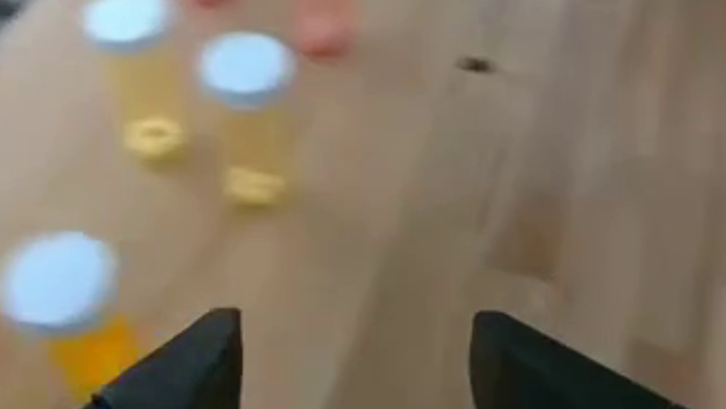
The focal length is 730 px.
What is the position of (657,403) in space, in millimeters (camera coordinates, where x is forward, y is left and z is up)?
(79, -31, -21)

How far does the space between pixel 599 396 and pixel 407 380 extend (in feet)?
0.997

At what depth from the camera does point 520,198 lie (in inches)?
17.74

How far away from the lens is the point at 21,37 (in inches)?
12.14

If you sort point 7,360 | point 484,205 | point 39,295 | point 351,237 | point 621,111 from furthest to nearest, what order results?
point 621,111, point 484,205, point 351,237, point 7,360, point 39,295

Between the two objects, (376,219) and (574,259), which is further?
(574,259)

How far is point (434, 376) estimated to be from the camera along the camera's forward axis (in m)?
0.376

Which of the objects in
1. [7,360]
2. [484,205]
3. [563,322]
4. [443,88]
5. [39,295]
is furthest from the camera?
[484,205]

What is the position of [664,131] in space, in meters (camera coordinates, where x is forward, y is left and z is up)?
(0.490, -0.195, 0.047)

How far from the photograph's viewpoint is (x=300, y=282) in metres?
0.239

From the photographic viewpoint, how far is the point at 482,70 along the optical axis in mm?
519

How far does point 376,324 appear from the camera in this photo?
15.46 inches

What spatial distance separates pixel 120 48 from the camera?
0.225m

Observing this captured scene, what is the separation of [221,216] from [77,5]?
0.466 ft

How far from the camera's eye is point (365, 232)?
0.254 m

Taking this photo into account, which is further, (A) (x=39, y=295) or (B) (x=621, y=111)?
(B) (x=621, y=111)

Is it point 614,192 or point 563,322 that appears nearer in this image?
point 563,322

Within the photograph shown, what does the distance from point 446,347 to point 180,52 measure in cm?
20.2

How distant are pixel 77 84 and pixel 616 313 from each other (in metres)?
0.299

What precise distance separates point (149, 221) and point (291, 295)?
0.058m

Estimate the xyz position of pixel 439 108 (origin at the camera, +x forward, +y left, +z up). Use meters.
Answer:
(0.292, -0.030, 0.038)

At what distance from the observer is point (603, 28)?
0.553m

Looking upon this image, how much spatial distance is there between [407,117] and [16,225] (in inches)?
5.93
